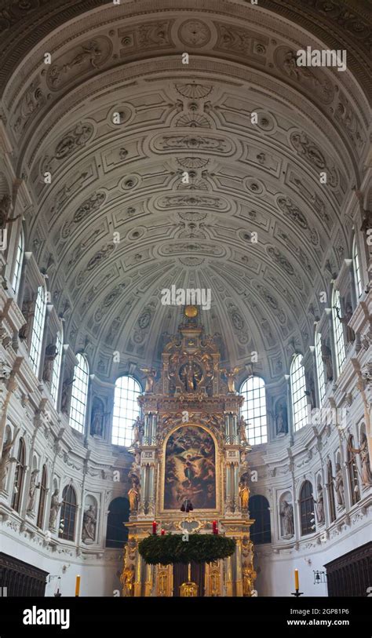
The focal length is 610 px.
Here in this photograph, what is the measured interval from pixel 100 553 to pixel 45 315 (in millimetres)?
12065

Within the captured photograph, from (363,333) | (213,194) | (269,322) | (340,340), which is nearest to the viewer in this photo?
(363,333)

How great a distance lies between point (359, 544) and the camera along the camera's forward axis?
19859 mm

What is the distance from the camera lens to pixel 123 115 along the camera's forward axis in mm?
23891

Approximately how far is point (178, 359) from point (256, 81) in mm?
16107

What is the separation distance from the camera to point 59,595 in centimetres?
1867

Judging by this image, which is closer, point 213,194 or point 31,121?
point 31,121

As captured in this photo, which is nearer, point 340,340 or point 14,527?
point 14,527

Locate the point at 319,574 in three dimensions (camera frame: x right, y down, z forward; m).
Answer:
(5.36, 10.27, 24.55)

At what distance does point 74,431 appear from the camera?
29703 millimetres

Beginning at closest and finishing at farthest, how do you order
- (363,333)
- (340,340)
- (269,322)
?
(363,333)
(340,340)
(269,322)

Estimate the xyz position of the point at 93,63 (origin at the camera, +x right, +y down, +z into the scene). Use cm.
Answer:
(-321, -891, 2123)

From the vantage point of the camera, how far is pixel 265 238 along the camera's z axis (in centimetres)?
2952

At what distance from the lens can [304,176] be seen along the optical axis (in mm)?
24375

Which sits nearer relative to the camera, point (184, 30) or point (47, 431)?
point (184, 30)

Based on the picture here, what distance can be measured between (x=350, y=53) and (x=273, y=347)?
701 inches

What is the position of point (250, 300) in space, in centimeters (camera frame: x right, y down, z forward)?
(364, -102, 3431)

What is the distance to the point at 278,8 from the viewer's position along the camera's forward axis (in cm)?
1947

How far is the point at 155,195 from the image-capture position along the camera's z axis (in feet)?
94.0

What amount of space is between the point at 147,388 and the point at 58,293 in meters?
8.01

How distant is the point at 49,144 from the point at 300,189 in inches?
401

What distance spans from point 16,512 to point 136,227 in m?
15.1

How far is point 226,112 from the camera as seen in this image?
79.4ft
